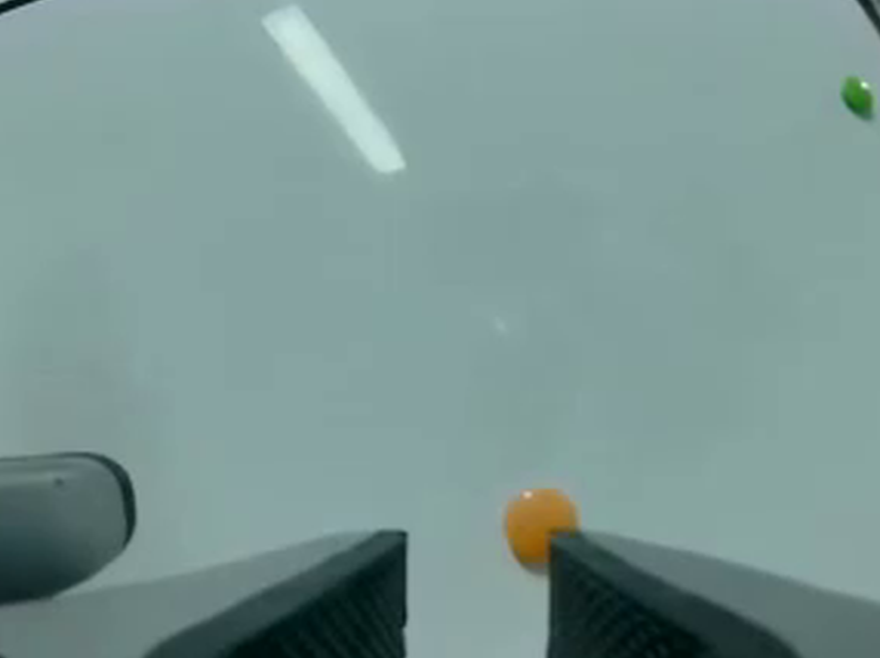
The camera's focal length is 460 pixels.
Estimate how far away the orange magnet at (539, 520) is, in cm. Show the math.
Actual size ≈ 3.2 cm
Edges: (510, 555), (562, 493)
Size in the image = √((562 - 510)² + (555 - 493)²) = 81 px
Distance from the camera = focal length × actual size / size in the image = 460 × 3.2 / 81 = 18.2 cm
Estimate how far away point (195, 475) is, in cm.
17.5
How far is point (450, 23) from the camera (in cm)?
27.2
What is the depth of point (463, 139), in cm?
24.0
